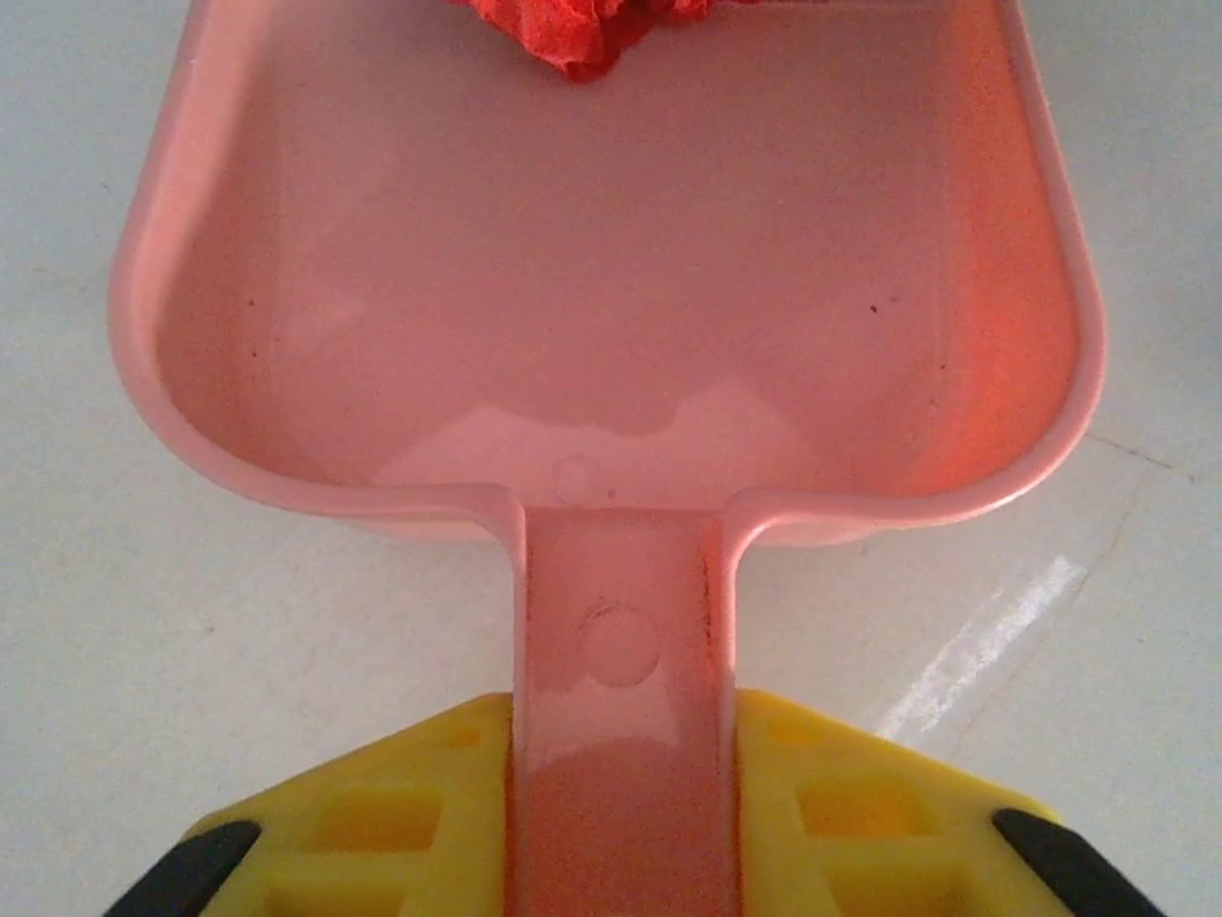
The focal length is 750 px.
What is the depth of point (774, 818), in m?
0.068
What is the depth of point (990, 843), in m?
0.062
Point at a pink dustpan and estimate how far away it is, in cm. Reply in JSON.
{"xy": [611, 287], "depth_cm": 14.2}
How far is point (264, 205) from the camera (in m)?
0.139
